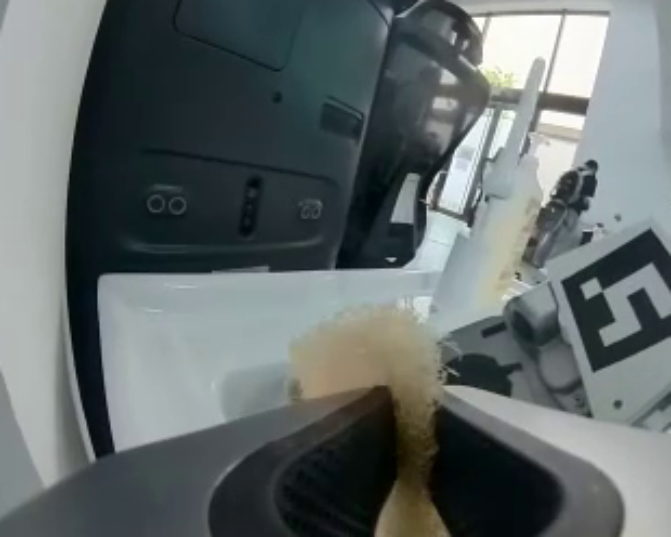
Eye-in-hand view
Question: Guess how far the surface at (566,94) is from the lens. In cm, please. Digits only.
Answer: 339.8

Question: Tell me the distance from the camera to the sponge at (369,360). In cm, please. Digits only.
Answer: 10.5

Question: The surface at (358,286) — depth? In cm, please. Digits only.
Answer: 41.9

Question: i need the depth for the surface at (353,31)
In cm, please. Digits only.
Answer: 43.8

